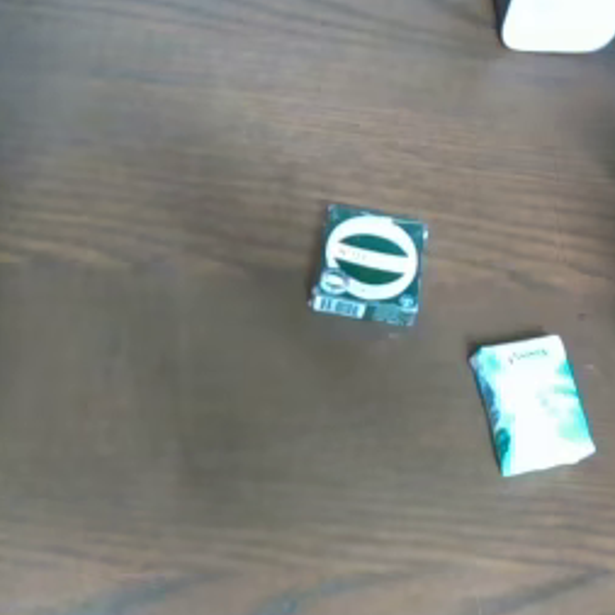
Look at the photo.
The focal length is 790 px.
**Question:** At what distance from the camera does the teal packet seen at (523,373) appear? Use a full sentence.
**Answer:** Measured from the camera, the teal packet seen at (523,373) is 47.2cm away.

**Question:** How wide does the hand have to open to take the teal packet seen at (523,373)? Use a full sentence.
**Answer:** In reality, the teal packet seen at (523,373) is 5.7cm wide.

